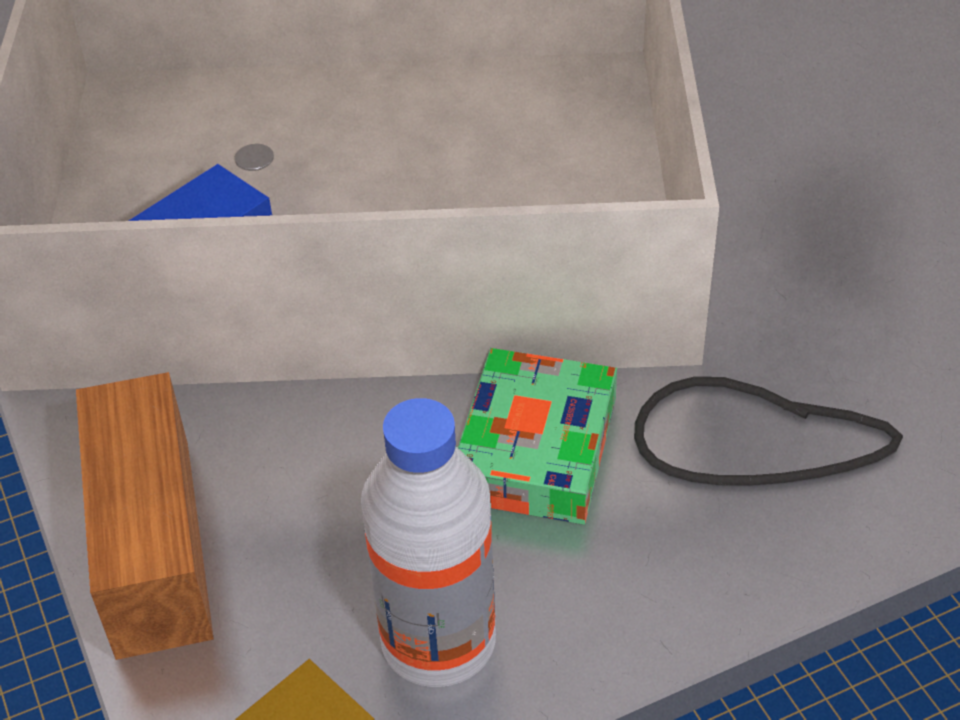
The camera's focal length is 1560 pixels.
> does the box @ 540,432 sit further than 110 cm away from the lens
no
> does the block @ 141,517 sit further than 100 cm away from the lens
no
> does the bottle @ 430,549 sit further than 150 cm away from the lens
no
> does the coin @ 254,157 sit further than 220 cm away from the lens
no
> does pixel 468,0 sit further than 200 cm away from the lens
no
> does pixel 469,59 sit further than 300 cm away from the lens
no
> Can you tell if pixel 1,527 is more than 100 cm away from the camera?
yes
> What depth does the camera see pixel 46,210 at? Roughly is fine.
97 cm
